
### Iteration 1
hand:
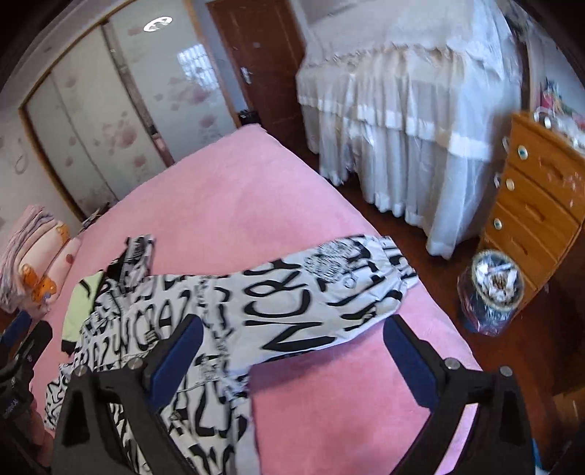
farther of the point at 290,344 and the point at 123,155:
the point at 123,155
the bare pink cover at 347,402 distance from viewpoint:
0.24 m
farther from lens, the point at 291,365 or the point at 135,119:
the point at 135,119
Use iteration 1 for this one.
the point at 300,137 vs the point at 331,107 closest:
the point at 331,107
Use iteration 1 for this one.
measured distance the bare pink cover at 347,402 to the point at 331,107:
1.34 m

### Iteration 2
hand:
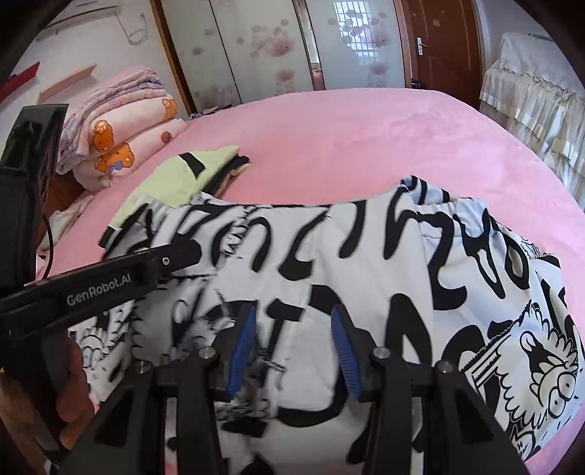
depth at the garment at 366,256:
0.18 m
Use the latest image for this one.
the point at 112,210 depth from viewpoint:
0.55 m
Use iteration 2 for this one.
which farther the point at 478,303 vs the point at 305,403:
the point at 478,303
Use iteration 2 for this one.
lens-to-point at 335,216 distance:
0.22 m
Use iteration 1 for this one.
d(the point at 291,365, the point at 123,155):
2.41 m
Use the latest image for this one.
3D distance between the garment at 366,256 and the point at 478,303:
0.12 m
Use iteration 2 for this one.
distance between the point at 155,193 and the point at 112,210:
0.39 m
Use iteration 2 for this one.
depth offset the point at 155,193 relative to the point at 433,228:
0.17 m
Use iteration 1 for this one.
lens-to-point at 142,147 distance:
1.65 m
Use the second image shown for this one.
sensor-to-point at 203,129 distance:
0.94 m
